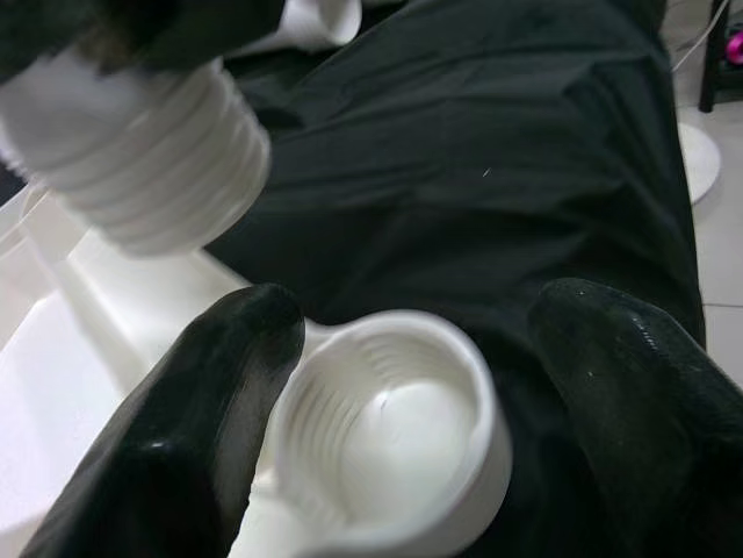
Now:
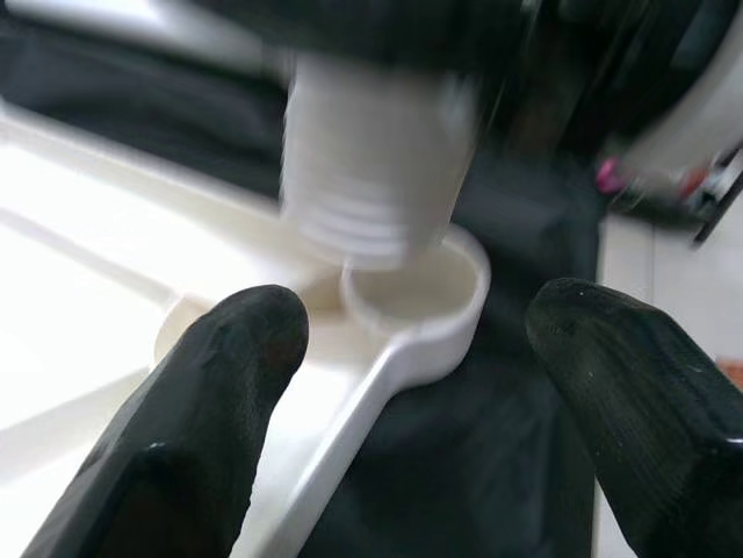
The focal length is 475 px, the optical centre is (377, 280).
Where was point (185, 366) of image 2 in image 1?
on the gripper
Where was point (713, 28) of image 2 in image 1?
out of view
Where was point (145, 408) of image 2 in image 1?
on the gripper
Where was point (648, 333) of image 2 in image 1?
on the gripper
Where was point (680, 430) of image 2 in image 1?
on the gripper
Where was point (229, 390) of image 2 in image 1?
on the gripper
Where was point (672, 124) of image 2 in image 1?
out of view
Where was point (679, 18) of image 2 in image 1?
out of view
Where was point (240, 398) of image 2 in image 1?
on the gripper
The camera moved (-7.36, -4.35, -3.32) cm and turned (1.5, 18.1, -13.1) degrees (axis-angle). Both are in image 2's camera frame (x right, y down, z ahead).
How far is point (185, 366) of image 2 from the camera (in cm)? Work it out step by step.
In image 1: it moves with the camera, so can't triangulate
Depth by eye ≈ 6.5 cm
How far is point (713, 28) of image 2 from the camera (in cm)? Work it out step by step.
In image 1: out of view, so can't triangulate
Depth by eye ≈ 8.2 cm
